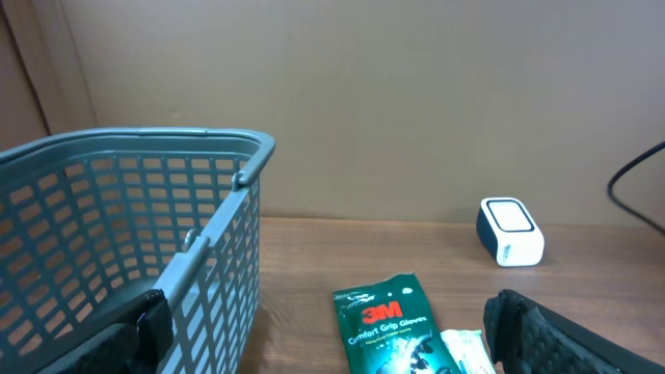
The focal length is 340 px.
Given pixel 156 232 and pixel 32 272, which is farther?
pixel 156 232

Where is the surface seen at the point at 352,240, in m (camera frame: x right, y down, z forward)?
(0.040, 0.110, 0.710)

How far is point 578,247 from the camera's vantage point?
0.680 metres

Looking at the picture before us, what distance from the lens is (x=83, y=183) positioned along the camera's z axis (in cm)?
48.4

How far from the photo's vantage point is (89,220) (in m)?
0.494

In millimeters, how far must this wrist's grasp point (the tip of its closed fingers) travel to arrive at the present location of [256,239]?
337

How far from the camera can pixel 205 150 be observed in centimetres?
45.9

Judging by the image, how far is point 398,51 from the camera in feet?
2.058

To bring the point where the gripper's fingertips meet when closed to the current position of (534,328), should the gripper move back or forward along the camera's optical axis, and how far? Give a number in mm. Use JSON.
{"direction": "back", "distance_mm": 18}

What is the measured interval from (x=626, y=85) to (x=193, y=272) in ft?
2.613

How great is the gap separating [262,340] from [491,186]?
55.6 centimetres

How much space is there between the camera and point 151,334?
3.35 inches

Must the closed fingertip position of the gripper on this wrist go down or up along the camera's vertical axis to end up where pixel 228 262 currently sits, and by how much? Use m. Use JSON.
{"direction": "down", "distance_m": 0.034}

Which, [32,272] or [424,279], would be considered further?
[424,279]

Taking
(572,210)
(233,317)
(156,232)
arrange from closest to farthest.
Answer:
(233,317), (156,232), (572,210)

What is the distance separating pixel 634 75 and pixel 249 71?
0.721 meters

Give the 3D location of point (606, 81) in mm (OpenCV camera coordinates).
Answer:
(509, -199, 623)

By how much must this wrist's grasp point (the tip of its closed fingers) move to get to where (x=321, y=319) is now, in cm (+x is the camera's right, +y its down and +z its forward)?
(-1.8, 16.9, 42.3)

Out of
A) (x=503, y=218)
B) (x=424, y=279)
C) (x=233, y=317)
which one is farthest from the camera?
(x=503, y=218)

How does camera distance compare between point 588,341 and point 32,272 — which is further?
point 32,272

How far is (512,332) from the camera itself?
0.285 ft

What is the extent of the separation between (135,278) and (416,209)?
564mm

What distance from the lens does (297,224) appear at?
76.6cm

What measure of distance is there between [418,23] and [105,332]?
658mm

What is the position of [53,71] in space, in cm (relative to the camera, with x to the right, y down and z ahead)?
(-56.8, -23.7, 67.7)

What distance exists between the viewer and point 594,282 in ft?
1.933

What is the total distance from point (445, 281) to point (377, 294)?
0.486ft
